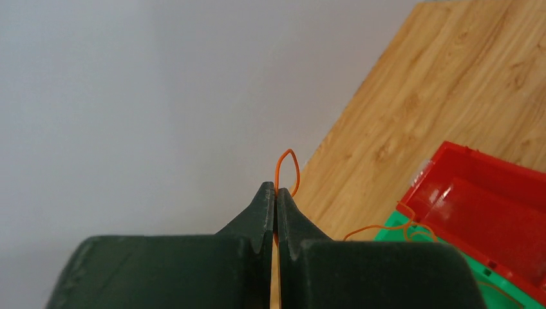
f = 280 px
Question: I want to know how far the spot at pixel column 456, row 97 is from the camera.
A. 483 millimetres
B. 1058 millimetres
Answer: A

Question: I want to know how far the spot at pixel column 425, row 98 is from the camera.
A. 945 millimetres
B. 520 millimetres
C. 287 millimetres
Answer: B

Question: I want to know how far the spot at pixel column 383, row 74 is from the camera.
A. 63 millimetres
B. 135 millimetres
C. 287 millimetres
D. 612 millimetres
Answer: D

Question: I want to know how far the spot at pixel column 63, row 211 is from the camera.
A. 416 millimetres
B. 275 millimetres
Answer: A

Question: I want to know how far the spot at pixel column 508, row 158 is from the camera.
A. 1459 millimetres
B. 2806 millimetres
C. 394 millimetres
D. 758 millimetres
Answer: C

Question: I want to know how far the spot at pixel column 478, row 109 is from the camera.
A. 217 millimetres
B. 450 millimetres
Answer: B

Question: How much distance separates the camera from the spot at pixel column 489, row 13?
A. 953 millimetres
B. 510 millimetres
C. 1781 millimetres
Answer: B

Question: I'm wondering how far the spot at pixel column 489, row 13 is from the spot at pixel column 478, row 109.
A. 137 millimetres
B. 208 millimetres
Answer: B

